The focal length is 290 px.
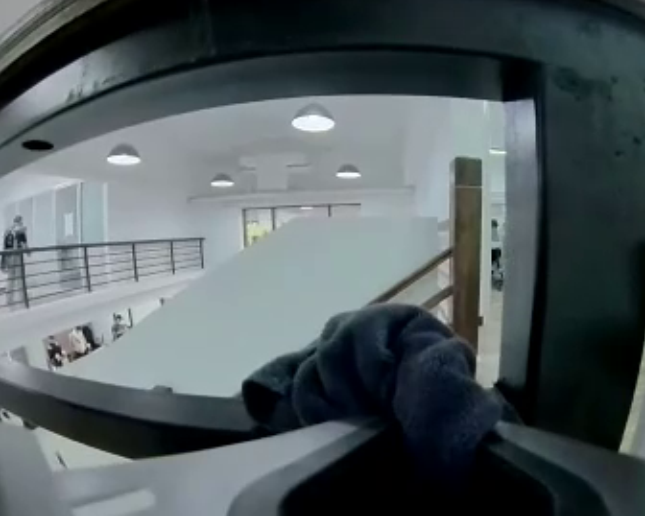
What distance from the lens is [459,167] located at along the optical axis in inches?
50.22

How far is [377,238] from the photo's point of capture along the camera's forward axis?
1.507m

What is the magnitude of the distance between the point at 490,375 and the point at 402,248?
915 mm

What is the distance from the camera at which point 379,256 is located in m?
1.505

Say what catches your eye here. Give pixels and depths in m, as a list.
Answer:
- bunched cloth [386,375]: 0.107 m

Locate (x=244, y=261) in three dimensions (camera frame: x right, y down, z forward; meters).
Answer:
(-0.435, 0.019, 1.706)

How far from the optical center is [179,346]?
1.859 meters

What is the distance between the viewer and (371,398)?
0.108 metres

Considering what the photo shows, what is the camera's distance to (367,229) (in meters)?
1.520

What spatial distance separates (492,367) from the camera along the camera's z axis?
1.480m

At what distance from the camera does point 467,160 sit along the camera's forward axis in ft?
4.137

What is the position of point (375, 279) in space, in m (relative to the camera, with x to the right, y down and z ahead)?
(0.269, 0.110, 1.511)
